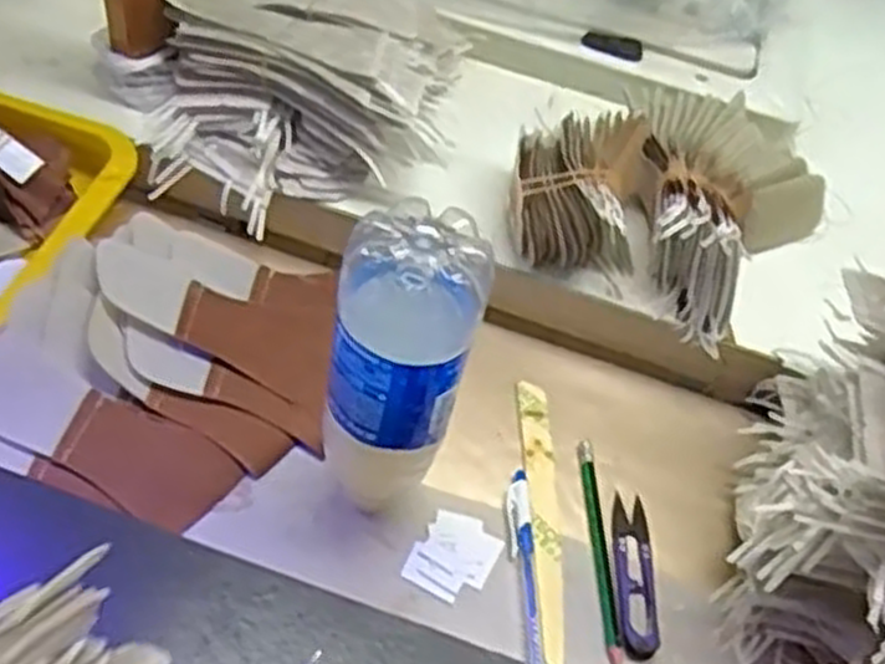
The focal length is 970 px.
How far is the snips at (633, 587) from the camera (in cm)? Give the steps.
Endpoints: (622, 498), (638, 663)
True size ≈ 9.2 cm
Size in pixels = √((638 − 622)² + (663 − 498)²) = 166 px
Depth = focal length × true size ÷ size in pixels = 970 × 9.2 ÷ 166 = 53.8 cm
